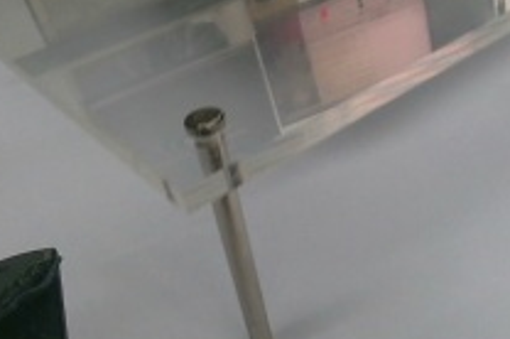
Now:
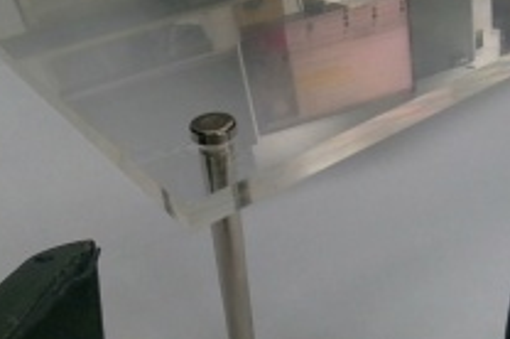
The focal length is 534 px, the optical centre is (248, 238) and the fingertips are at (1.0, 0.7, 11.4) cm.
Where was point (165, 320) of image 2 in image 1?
[182, 302]
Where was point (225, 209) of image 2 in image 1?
[220, 190]
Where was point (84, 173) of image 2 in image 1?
[105, 176]
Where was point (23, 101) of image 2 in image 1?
[45, 115]
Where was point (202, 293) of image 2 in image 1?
[216, 275]
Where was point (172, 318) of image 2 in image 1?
[189, 300]
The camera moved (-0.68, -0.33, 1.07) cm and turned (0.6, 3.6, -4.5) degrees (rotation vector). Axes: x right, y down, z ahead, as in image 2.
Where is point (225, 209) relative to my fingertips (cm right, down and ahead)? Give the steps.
Same point in image 1: (220, 190)
Lens distortion: small
With the camera's turn undone = (220, 190) rotated by (-0.6, -3.6, 4.5) degrees = (190, 192)
Parallax in x = 190 − 225 = -35 px
Pixels from centre = 190 − 248 = -58 px
Depth = (focal length × move right − pixels from centre × move ahead) / parallax = (534 × (-0.68) − (-58) × 1.07) / (-35) = (-363.12 − (-62.06)) / (-35) = -301.06 / (-35) = 8.6 cm
Right of the camera = (x − centre x) × depth / focal length = (225 − 248) × 8.6 / 534 = -0.4 cm
Down from the camera = (y − centre y) × depth / focal length = (209 − 238) × 8.6 / 534 = -0.5 cm
From the fingertips = (right, down, depth) − fingertips = (-0.4, -0.5, 8.6) − (1.0, 0.7, 11.4) = (-1.4, -1.2, -2.8) cm
Between the fingers? no
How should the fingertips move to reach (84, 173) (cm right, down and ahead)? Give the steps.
Same point in image 1: (105, 176)
Lens distortion: small
With the camera's turn undone = (105, 176) rotated by (-0.6, -3.6, 4.5) degrees = (74, 168)
Parallax in x = 74 − 84 = -10 px
Pixels from centre = 74 − 248 = -174 px
Depth = (focal length × move right − pixels from centre × move ahead) / parallax = (534 × (-0.68) − (-174) × 1.07) / (-10) = (-363.12 − (-186.18)) / (-10) = -176.94 / (-10) = 17.7 cm
Right of the camera = (x − centre x) × depth / focal length = (84 − 248) × 17.7 / 534 = -5.4 cm
Down from the camera = (y − centre y) × depth / focal length = (173 − 238) × 17.7 / 534 = -2.2 cm
From the fingertips = (right, down, depth) − fingertips = (-5.4, -2.2, 17.7) − (1.0, 0.7, 11.4) = (-6.4, -2.9, 6.3) cm
Between the fingers? no
